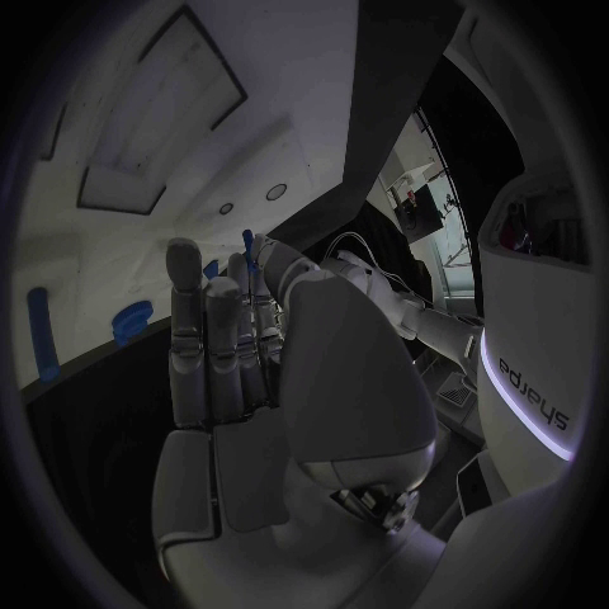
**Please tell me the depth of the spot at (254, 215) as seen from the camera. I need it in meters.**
It's about 0.180m away.

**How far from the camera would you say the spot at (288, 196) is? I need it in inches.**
The depth is 7.3in.

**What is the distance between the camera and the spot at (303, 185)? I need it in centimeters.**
18.4cm from the camera.

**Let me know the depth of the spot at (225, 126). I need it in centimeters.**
Depth: 6.3cm.

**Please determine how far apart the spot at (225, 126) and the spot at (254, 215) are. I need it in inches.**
Around 4.6in.

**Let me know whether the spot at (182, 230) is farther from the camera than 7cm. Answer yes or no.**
yes

